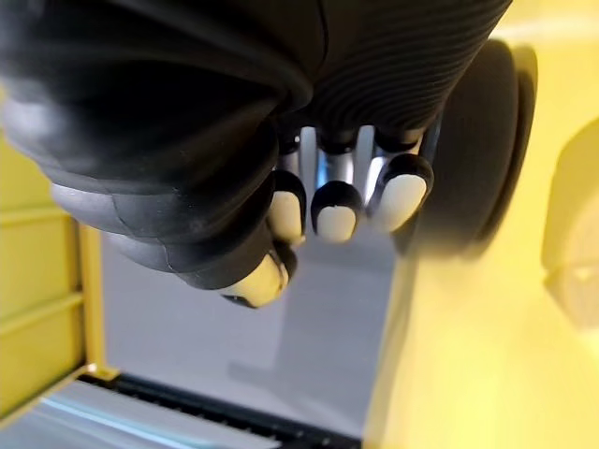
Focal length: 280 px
How far into the scene is point (263, 176), counting from the camera, in cm?
Answer:
6.8 cm
Of the two, point (42, 97) and point (576, 165), which is closest to the camera?
Answer:
point (42, 97)
Find the distance between point (458, 68) and the camera. In cm, please.
Answer:
6.5 cm
